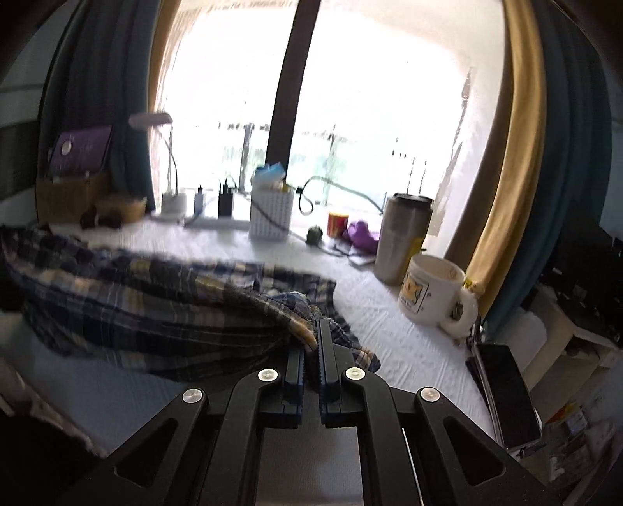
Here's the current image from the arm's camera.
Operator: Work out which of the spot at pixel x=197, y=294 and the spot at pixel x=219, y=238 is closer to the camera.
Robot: The spot at pixel x=197, y=294
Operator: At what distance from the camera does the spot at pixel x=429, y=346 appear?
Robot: 0.285 metres
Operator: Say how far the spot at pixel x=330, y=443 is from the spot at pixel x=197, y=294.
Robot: 0.170 metres
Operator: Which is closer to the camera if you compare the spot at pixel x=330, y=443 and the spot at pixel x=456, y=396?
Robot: The spot at pixel x=330, y=443
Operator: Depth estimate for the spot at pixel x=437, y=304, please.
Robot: 0.307 metres
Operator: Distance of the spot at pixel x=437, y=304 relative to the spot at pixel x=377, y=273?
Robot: 0.152 metres
